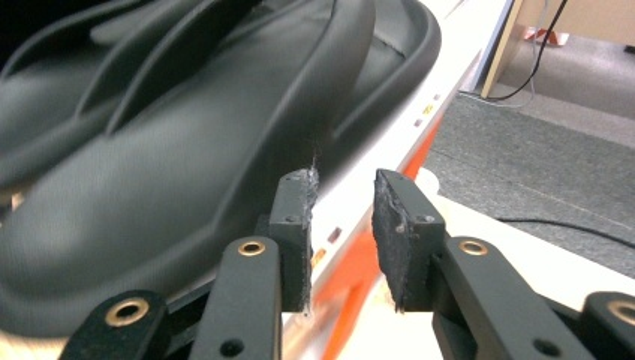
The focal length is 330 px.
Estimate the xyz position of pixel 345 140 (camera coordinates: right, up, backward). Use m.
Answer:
(0.015, 0.020, -0.169)

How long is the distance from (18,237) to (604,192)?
141.1 cm

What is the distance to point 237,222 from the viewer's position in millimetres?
149

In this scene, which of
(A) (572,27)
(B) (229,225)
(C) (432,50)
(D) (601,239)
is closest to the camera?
(B) (229,225)

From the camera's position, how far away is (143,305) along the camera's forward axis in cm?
5.8

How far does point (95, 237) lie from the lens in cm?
15.1

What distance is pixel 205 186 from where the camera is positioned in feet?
0.534

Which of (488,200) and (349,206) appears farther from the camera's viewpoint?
(488,200)

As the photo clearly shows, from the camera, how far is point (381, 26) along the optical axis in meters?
0.229

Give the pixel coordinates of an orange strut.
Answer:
(367, 276)

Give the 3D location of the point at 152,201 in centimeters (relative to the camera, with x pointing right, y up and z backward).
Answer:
(-8.1, -1.1, -16.0)

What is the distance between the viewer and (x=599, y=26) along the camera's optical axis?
1361 mm

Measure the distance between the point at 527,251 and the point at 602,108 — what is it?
4.697ft

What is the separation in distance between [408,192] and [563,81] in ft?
5.856

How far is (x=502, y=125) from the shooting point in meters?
1.305

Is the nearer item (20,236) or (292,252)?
(292,252)

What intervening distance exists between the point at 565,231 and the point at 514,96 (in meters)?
0.681

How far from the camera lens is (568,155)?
1172 millimetres
